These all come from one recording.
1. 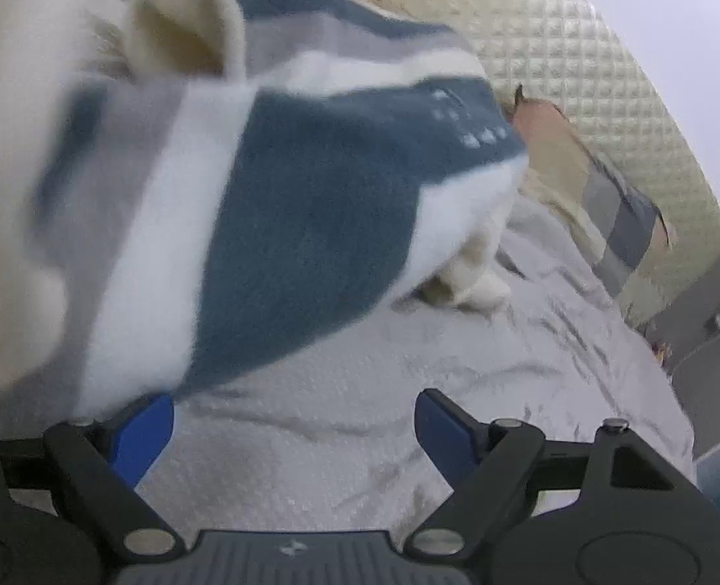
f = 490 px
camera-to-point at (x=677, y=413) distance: 100.9 centimeters
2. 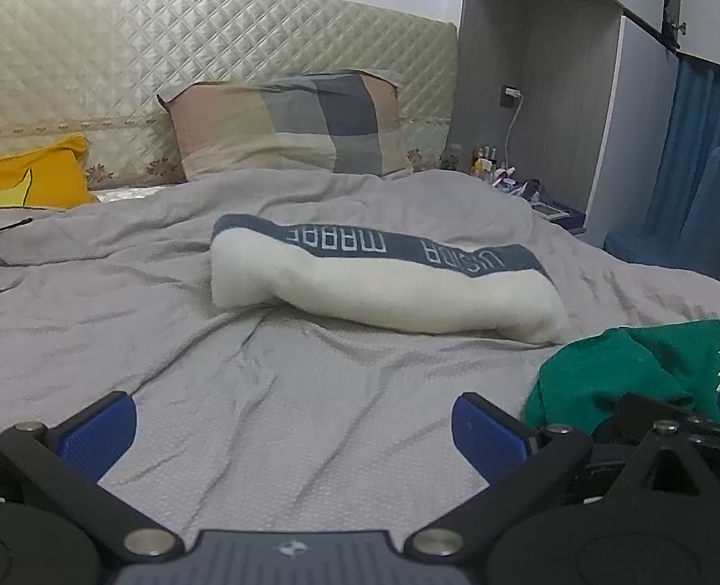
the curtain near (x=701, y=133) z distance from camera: 176.9 centimeters
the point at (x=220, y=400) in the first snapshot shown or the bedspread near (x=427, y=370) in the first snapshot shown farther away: The bedspread near (x=427, y=370) in the first snapshot shown
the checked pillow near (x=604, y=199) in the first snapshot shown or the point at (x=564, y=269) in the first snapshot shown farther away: The checked pillow near (x=604, y=199) in the first snapshot shown
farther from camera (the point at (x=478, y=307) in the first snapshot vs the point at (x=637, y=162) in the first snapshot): The point at (x=637, y=162) in the first snapshot
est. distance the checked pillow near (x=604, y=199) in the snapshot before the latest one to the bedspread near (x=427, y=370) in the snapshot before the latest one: 94.5 centimeters
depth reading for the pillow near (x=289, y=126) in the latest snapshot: 119.8 centimeters
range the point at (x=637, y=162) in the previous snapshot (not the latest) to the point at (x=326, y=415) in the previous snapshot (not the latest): 122.5 centimeters
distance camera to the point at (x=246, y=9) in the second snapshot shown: 115.1 centimeters
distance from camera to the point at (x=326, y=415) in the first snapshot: 26.9 centimeters
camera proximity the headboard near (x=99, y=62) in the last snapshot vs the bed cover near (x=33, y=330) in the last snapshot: The bed cover
